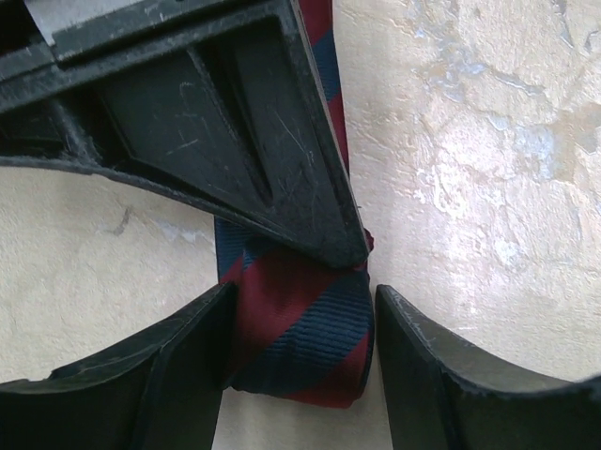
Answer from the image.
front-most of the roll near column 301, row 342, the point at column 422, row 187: roll near column 301, row 342
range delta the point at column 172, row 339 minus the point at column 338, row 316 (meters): -0.029
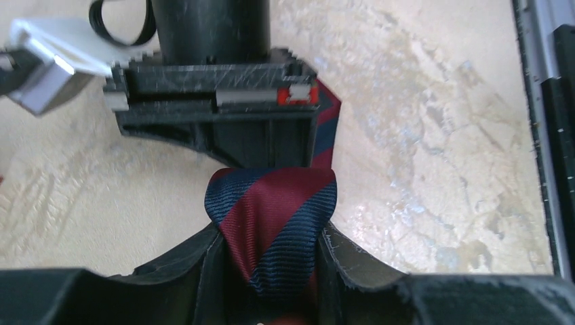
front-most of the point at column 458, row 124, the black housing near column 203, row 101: black housing near column 203, row 101
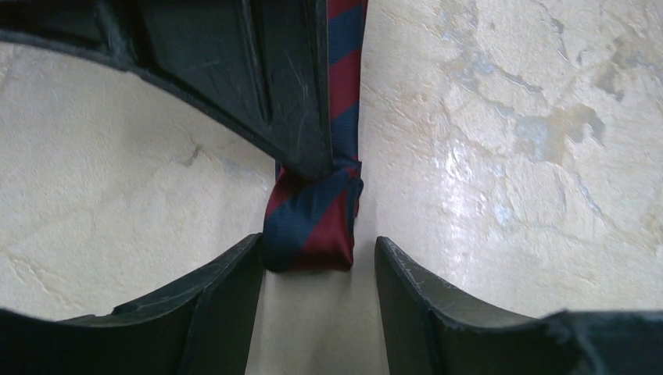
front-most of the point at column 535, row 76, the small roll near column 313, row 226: small roll near column 313, row 226
